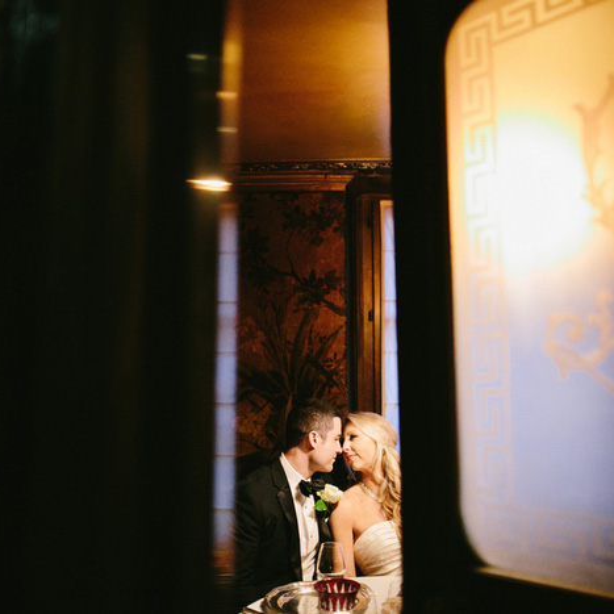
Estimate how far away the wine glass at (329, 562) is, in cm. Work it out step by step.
Opposite edges: (331, 541), (331, 578)
Physical size ≈ 11.2 cm
Size in pixels = 578 - 541 = 37 px
Focal length ≈ 510 px
Distance = focal length · physical size / size in pixels = 510 · 11.2 / 37 = 154.4 cm
